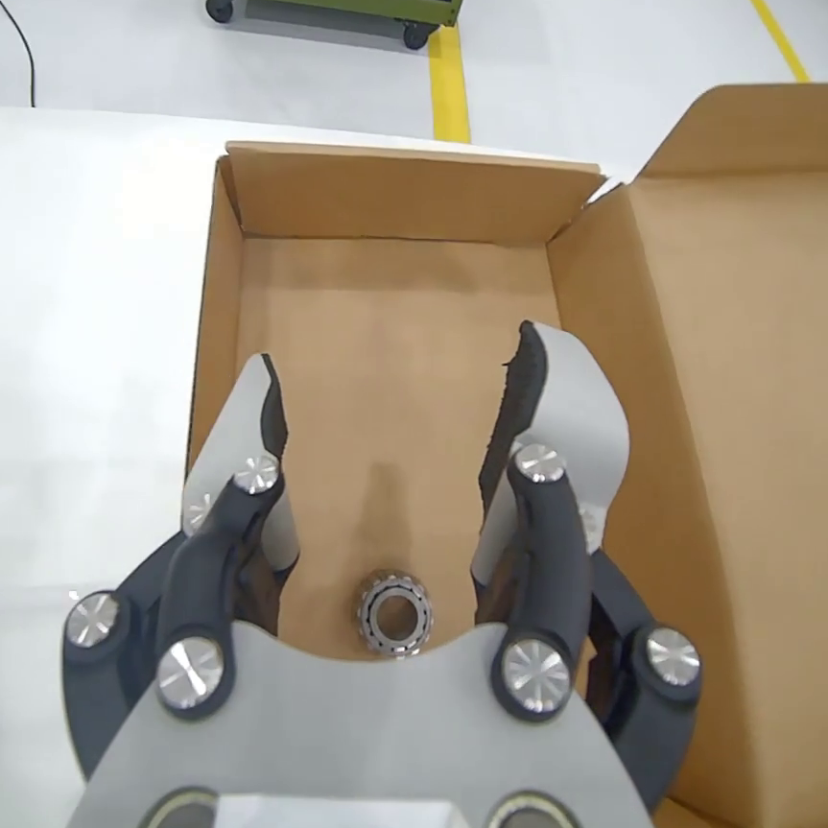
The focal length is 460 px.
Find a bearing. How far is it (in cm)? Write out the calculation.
Pixel: (393, 613)
Endpoints: (357, 615), (432, 615)
Size in the image = 432 - 357 = 75 px
Real size ~ 3.4 cm
Depth = focal length * real size / size in the image = 460 * 3.4 / 75 = 20.9 cm
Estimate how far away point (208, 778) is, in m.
0.049
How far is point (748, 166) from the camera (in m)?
0.235
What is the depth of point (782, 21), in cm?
160.4
